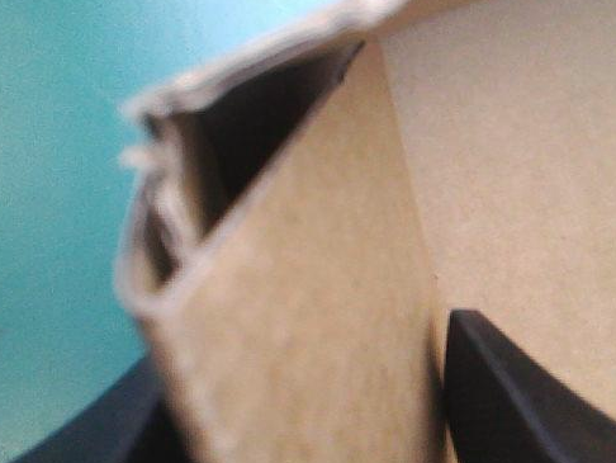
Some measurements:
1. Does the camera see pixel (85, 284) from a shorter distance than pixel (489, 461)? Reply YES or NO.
NO
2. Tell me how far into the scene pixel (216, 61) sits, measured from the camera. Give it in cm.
38
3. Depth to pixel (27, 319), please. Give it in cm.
35
